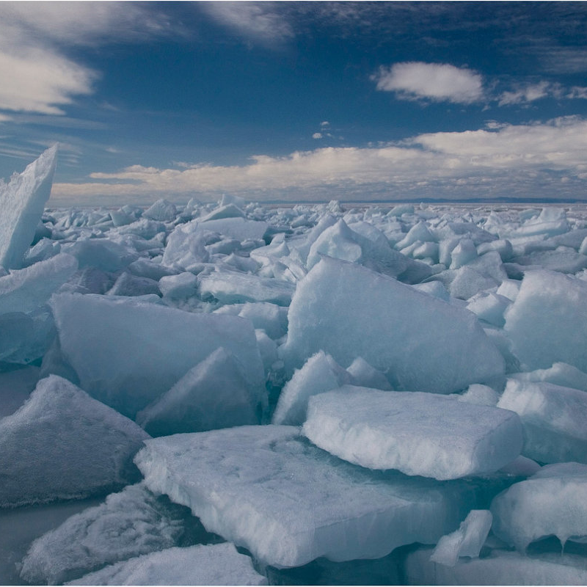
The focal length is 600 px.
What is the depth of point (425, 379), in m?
3.081
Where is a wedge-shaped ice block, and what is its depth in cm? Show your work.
Position in the image: (299, 497)
Edges: (136, 463), (456, 526)
Apparent span = sqrt((456 - 136)^2 + (526 - 463)^2) = 326 px
Actual span: about 108.7 cm
Depth = focal length * actual span / apparent span = 600 * 108.7 / 326 = 200.1 cm
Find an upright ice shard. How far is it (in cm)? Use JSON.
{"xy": [4, 225], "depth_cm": 421.8}
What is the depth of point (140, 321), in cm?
295.4
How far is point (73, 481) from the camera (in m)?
2.263
